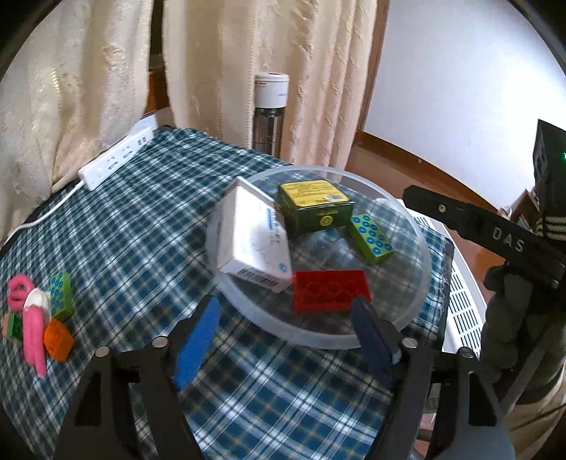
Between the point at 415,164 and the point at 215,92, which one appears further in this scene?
the point at 415,164

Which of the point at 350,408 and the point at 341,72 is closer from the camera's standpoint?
the point at 350,408

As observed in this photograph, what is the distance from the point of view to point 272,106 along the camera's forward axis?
522 millimetres

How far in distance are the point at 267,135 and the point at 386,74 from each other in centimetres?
202.4

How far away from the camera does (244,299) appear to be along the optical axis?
0.490 ft

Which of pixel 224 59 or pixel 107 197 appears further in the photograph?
pixel 224 59

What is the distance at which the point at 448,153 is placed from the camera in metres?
1.71

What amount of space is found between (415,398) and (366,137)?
2.65 m

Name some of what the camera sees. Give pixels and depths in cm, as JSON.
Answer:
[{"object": "blue checked cloth", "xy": [141, 230], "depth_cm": 22.4}, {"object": "white power strip", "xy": [117, 159], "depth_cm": 30.7}, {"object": "bowl", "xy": [420, 247], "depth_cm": 20.2}]

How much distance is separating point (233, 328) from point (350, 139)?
55.44 inches

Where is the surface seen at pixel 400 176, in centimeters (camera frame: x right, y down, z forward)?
(117.1, -64.4, 191.1)

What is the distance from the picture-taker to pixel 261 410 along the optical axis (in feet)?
0.41

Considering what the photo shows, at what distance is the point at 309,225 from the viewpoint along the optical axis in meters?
0.22

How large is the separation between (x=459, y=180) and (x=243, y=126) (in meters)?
2.48

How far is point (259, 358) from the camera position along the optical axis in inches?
5.97

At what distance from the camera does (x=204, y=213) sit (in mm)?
250

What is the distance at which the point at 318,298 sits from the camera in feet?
0.56

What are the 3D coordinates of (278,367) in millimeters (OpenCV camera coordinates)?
(-4, 97, 148)
